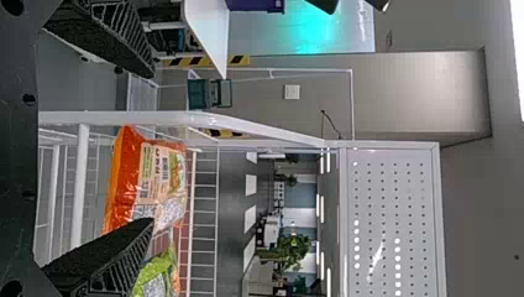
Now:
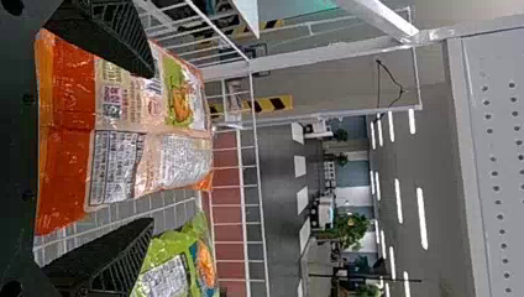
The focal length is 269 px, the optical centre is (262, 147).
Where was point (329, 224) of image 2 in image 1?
[273, 244]
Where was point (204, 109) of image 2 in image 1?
[186, 176]
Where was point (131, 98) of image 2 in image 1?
[154, 185]
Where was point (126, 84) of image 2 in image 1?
[152, 178]
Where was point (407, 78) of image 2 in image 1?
[345, 122]
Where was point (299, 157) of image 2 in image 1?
[251, 176]
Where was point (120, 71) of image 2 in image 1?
[150, 172]
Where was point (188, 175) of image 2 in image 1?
[172, 220]
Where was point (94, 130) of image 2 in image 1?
[134, 204]
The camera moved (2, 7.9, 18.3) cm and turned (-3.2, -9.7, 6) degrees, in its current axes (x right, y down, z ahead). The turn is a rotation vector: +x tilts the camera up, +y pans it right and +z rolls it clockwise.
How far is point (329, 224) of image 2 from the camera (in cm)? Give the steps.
Same point in image 1: (273, 244)
Lens distortion: small
Without the rotation = (273, 244) rotated by (3.2, 9.7, -6) degrees = (328, 225)
Shift in x = 328 - 329 = -1 px, too small to triangulate
Depth by eye: about 847.5 cm
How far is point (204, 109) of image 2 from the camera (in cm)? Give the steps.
Same point in image 1: (186, 176)
Lens distortion: small
Without the rotation = (186, 176) rotated by (3.2, 9.7, -6) degrees = (236, 165)
Shift in y = 165 - 109 = 56 px
Pixels from centre = 165 - 147 = 18 px
Depth = (focal length * move down - pixels from centre * move ahead) / shift = (269 * 7.9 - 18 * 18.3) / 56 = (2125.1 - 329.4) / 56 = 1795.7 / 56 = 32.1 cm
